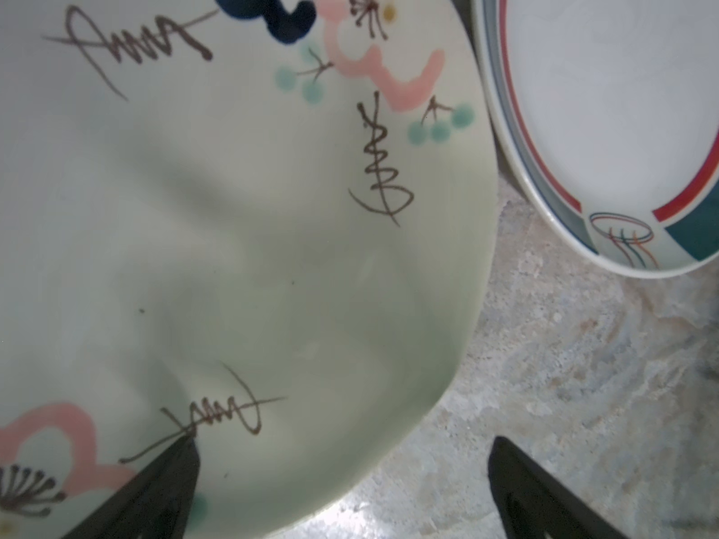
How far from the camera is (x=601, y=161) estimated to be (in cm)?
15.6

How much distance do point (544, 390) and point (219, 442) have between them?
0.150 m

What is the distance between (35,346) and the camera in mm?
87

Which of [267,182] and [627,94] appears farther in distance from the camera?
[627,94]

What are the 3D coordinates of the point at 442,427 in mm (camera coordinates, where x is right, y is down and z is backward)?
(37, 67, -137)

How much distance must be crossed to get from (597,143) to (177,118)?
185 millimetres

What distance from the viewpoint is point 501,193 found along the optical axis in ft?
0.458

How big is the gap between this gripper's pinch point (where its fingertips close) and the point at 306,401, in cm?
2.2

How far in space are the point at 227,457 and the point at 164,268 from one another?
63 millimetres

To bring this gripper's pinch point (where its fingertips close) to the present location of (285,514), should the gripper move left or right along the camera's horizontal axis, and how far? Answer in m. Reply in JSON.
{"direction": "left", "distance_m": 0.019}

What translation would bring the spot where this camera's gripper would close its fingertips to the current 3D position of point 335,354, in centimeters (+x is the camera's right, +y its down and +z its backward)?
(-0.4, -2.2, -2.0)

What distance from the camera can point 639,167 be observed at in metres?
0.163

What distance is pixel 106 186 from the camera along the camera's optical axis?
91 millimetres

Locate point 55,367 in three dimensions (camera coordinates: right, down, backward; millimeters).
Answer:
(-95, 29, -88)

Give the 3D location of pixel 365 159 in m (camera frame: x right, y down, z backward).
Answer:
(0.002, -0.039, -0.115)

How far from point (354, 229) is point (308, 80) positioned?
5.2cm

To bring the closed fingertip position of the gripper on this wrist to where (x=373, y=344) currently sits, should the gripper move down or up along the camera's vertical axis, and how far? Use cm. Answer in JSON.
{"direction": "up", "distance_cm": 2.4}

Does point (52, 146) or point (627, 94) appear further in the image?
point (627, 94)

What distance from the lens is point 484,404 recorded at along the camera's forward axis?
0.143m

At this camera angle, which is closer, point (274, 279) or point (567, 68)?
point (274, 279)

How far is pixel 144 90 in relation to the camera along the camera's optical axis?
0.305ft

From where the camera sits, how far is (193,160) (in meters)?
0.098

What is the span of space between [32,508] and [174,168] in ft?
0.328

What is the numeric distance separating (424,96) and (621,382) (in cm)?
17.7

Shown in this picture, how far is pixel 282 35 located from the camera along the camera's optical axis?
10.4 centimetres
